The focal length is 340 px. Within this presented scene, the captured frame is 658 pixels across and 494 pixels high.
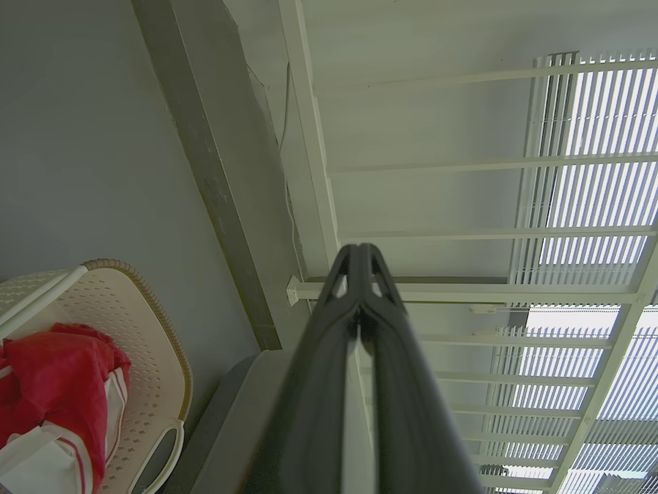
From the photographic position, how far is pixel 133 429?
0.478 meters

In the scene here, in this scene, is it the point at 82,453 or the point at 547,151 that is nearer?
the point at 82,453

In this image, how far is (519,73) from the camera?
0.729 m

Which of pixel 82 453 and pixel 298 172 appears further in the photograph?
pixel 298 172

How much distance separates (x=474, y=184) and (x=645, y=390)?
102.7cm

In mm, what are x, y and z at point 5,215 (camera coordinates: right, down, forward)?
(-389, -37, 404)

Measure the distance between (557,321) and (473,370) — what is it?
0.332m

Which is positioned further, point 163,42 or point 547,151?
point 547,151

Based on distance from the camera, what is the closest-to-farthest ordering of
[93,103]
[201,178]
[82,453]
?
[82,453] → [93,103] → [201,178]

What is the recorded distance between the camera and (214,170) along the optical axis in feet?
2.401

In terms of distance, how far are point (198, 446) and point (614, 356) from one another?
110.8 cm

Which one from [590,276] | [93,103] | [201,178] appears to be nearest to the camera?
[93,103]

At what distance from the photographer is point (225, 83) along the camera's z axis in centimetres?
74.2

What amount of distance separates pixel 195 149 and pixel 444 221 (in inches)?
27.29

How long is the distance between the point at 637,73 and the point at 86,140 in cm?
107.7

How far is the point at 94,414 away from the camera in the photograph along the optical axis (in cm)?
40.7

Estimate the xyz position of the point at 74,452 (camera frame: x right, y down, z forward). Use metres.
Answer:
(-0.289, 0.234, 0.384)

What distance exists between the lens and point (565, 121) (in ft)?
2.437

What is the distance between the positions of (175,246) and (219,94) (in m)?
0.336

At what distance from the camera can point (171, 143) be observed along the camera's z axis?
0.680m

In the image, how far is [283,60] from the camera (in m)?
0.860

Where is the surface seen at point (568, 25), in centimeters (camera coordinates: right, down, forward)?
(51.5, -47.9, 65.8)

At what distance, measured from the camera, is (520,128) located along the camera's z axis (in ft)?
2.659
